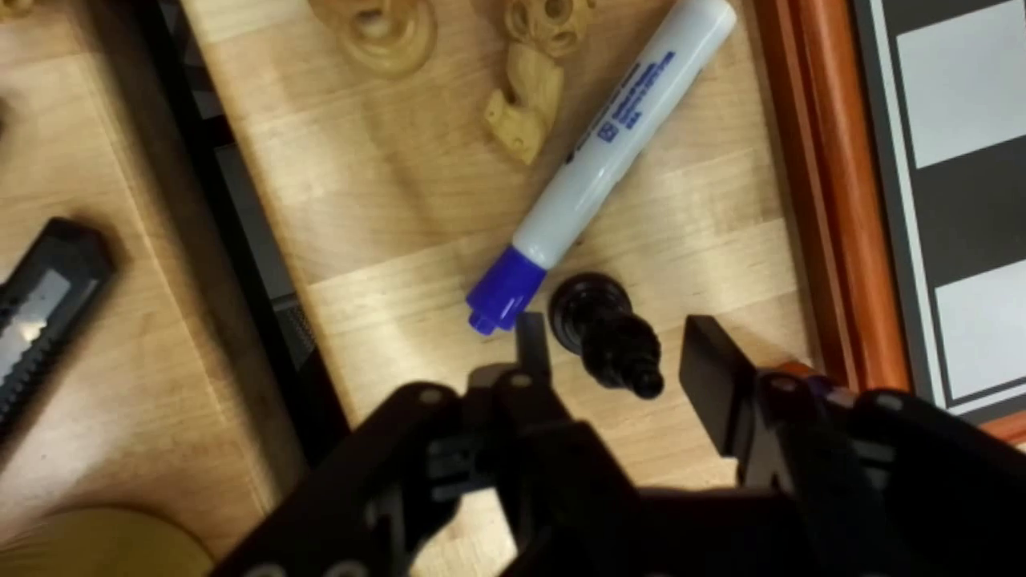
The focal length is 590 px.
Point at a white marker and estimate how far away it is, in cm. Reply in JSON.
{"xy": [685, 42], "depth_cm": 16.8}
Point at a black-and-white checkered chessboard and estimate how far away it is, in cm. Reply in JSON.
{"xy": [942, 45], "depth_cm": 17.2}
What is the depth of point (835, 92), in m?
0.17
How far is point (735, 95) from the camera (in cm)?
19.0
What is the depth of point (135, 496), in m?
0.21
